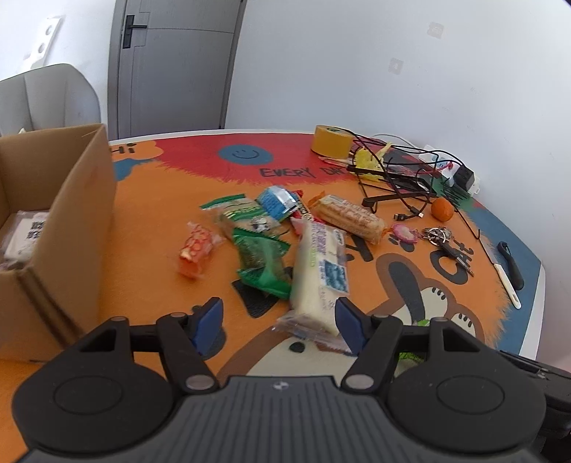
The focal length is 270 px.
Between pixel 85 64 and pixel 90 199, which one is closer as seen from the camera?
pixel 90 199

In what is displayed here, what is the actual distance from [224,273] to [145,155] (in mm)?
278

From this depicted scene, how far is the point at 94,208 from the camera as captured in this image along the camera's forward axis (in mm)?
173

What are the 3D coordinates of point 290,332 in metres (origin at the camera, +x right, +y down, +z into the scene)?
(0.004, 0.078, 0.201)

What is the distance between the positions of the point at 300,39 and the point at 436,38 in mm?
710

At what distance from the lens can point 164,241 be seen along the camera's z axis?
0.819 ft

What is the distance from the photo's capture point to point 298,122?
122.0 cm

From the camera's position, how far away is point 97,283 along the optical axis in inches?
6.23

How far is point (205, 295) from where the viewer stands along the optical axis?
211mm

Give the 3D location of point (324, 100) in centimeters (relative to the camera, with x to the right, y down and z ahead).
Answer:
(16.4, -55.2, 104.9)

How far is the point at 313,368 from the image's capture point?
17.9cm

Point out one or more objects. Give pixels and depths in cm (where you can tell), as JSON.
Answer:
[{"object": "grey chair", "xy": [45, 97]}, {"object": "grey door", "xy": [173, 63], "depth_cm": 144.2}]

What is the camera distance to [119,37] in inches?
43.98

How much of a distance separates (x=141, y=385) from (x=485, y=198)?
31.65 inches

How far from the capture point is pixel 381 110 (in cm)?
82.9

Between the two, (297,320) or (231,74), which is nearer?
(297,320)

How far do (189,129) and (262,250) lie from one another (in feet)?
6.277

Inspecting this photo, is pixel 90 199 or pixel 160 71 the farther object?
pixel 160 71
